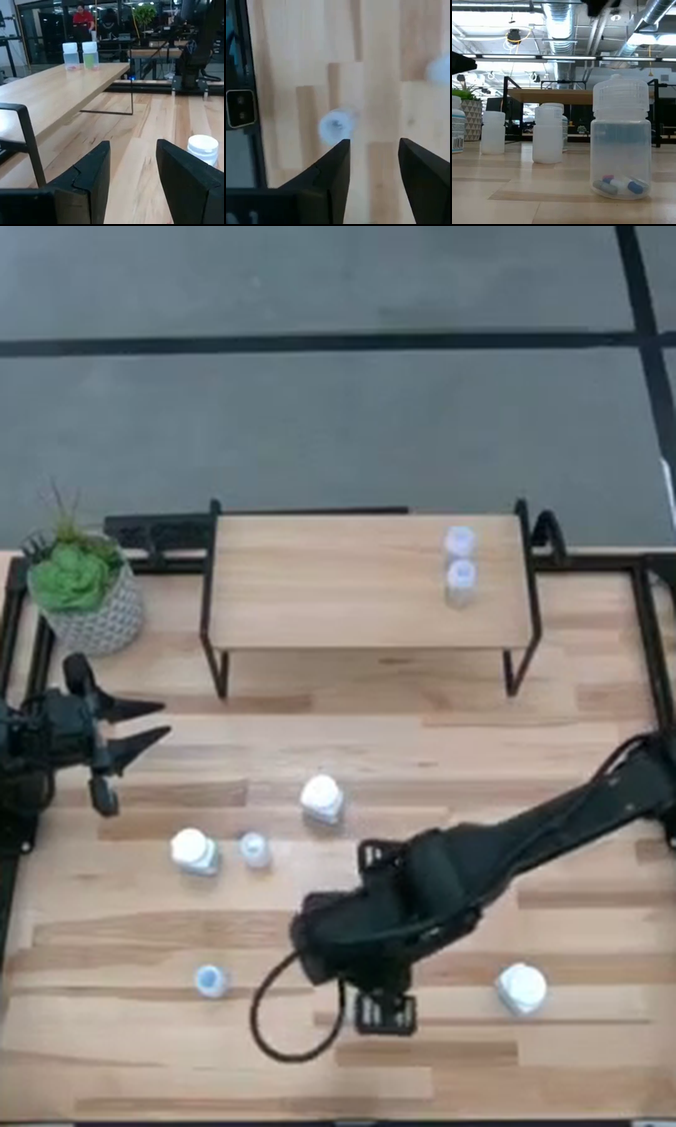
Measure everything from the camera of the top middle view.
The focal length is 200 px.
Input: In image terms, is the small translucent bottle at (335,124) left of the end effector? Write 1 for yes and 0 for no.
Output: 1
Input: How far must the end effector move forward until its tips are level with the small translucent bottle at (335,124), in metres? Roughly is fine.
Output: 0.13
